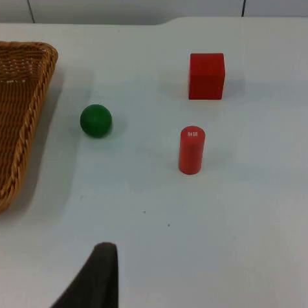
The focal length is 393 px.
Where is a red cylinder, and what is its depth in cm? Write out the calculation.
Location: (191, 150)
Opposite edges: (178, 148), (203, 151)
Span in the image = √((203 - 178)² + (151 - 148)²) = 25 px
Real span ≈ 3.0 cm
Depth = focal length · real span / span in the image = 393 · 3.0 / 25 = 47.2 cm
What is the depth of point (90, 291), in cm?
8.6
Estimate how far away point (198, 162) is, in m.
0.473
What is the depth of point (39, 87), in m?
0.527
